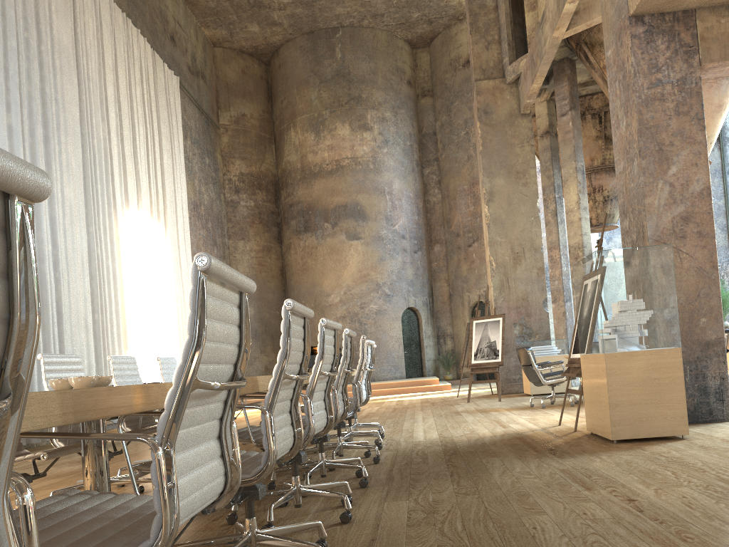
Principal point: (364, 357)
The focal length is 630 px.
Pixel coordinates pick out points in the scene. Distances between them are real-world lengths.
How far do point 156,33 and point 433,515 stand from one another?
16.1 metres

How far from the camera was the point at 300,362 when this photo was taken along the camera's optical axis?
8.45 feet

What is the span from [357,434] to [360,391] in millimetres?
491

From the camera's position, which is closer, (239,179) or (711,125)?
(711,125)

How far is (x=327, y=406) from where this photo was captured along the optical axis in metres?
3.50

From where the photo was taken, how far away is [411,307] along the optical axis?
20204 mm

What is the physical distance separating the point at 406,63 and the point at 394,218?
541cm

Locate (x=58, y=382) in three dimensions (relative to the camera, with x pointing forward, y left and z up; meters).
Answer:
(2.64, 1.29, -0.10)

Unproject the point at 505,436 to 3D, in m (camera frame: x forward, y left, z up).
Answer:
(5.96, -1.35, -0.75)

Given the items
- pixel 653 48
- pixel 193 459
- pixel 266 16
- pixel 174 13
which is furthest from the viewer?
pixel 266 16

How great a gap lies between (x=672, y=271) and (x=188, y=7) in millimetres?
47440

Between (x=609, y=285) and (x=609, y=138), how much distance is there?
1537 inches

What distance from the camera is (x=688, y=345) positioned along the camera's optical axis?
5805 mm

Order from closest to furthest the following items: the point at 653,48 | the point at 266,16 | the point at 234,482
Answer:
the point at 234,482, the point at 653,48, the point at 266,16

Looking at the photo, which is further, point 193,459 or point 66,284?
point 66,284

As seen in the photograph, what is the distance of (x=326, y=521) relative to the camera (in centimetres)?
317

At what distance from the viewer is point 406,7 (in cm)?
1894

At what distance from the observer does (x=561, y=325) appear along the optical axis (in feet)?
45.0

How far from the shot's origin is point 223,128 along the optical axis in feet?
66.6

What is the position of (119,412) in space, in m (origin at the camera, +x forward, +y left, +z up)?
(1.36, 0.53, -0.12)

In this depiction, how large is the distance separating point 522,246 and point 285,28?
39.2 feet

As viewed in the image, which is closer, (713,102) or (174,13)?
(713,102)

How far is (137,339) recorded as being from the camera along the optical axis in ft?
41.4
